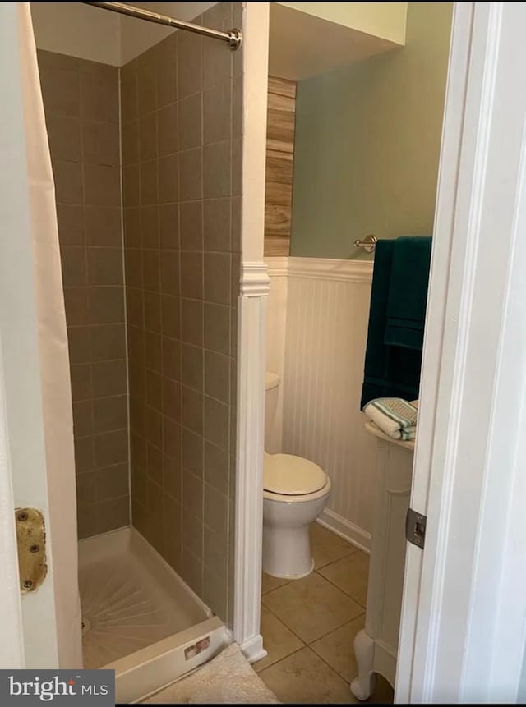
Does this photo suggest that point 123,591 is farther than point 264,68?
Yes

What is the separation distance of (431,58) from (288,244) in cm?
97

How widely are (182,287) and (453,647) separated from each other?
1.32 meters

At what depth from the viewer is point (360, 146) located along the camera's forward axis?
2.15 metres

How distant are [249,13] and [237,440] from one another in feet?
3.79

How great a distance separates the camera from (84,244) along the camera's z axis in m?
2.11

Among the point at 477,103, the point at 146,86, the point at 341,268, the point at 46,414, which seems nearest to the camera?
the point at 477,103

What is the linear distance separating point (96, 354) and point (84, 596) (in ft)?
3.10

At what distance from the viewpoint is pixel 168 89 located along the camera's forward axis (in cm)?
172

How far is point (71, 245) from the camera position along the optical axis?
2.09 m

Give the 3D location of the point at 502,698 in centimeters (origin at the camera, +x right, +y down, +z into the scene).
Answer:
(34, 49, 75)

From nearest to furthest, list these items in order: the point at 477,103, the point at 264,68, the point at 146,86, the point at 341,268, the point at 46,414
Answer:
the point at 477,103 → the point at 46,414 → the point at 264,68 → the point at 146,86 → the point at 341,268

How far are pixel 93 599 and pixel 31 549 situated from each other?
1.73 meters

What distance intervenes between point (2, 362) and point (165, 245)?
1432 mm

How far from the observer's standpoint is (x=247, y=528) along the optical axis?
5.36ft

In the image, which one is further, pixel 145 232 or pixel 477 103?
pixel 145 232

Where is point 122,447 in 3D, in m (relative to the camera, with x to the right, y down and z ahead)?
(-0.61, 0.41, 2.32)

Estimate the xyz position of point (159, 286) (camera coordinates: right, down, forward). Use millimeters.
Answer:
(-380, -246, 1938)

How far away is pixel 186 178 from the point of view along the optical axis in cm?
168

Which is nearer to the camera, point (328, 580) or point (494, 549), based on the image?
point (494, 549)

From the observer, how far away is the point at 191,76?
1.60 metres

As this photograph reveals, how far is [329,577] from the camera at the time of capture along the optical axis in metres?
2.19

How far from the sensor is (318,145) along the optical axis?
91.7 inches
